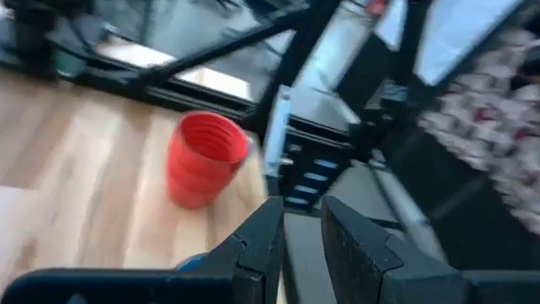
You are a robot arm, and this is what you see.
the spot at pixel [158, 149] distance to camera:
0.446 m
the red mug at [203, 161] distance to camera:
0.324 m
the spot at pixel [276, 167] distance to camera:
0.520 m
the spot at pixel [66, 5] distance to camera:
0.404 m
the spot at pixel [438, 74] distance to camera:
2.139 m
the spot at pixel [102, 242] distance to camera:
0.319 m
